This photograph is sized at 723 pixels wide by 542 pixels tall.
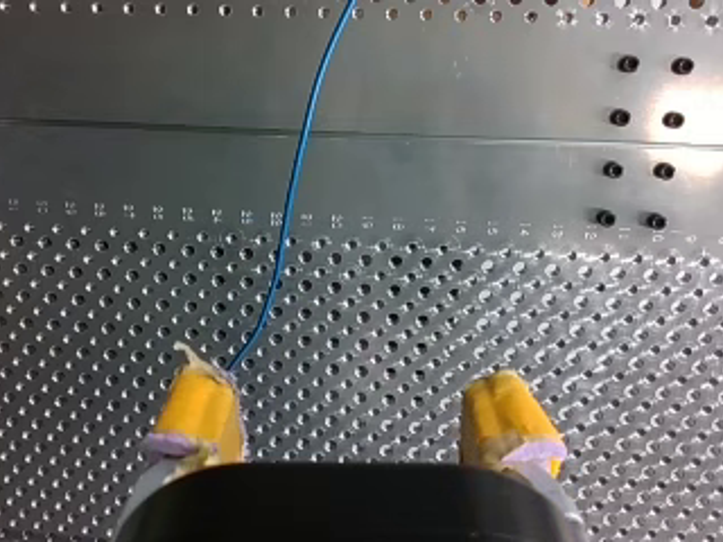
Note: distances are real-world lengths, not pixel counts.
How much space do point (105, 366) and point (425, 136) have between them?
0.907 ft

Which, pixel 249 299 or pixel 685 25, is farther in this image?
pixel 249 299

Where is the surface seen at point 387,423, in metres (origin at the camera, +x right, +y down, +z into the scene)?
(0.018, 0.108, 0.480)

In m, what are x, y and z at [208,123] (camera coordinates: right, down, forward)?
(-0.096, -0.093, 0.430)

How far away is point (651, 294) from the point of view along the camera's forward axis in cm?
43.8

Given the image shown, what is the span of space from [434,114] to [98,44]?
21.2 cm

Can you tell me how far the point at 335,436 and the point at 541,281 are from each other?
0.180 metres

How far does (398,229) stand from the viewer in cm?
43.9

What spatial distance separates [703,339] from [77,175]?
16.59 inches

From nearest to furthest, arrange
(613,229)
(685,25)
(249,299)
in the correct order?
(685,25) < (613,229) < (249,299)

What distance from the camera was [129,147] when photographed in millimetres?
438

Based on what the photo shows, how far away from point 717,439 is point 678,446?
2.4 centimetres

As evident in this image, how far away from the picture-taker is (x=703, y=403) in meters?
0.455

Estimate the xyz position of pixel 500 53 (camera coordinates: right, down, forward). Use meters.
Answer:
(0.081, -0.127, 0.406)

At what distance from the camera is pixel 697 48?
0.397m

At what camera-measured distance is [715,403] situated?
17.89 inches

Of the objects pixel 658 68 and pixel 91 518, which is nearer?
pixel 658 68

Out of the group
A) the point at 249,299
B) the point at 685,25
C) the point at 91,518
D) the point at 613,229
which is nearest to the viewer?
the point at 685,25

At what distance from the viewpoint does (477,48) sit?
40.6cm

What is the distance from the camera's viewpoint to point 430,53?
409 mm

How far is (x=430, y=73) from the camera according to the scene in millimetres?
412

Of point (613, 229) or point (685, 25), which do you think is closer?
point (685, 25)

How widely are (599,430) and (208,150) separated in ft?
1.051
